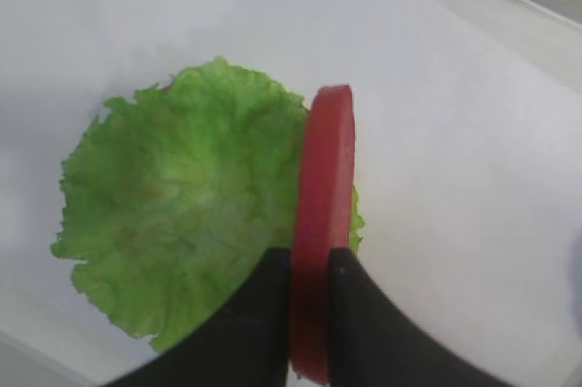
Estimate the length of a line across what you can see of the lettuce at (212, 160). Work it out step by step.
True size: about 11.6 cm
Edges: (72, 282), (292, 92)
Apparent size = sqrt((292 - 72)^2 + (282 - 92)^2) = 291 px
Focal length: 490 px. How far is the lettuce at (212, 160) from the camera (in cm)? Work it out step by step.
Distance from the camera = focal length * true size / apparent size = 490 * 11.6 / 291 = 19.5 cm
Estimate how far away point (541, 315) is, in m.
0.197
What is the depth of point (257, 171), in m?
0.186
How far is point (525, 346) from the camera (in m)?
0.200
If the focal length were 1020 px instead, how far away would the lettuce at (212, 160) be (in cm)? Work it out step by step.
Distance from the camera = focal length * true size / apparent size = 1020 * 11.6 / 291 = 40.7 cm
